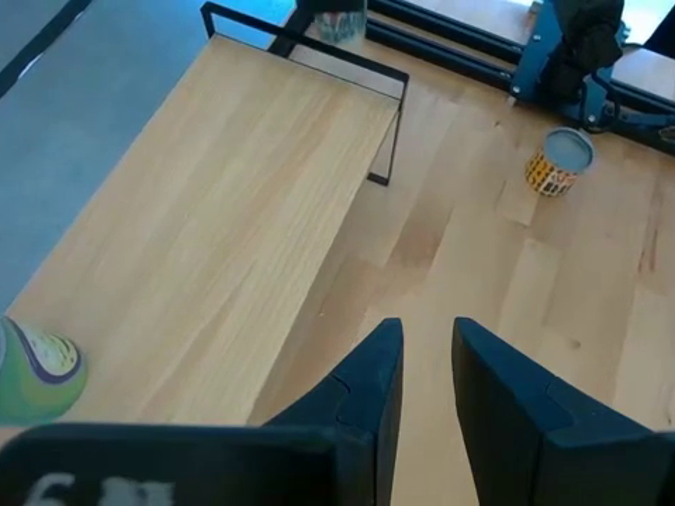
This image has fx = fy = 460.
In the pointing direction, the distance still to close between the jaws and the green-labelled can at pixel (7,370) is 4.4 inches.
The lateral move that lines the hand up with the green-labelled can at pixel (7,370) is 8.4 inches to the left.
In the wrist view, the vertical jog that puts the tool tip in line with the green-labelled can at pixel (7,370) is 3.4 inches down.
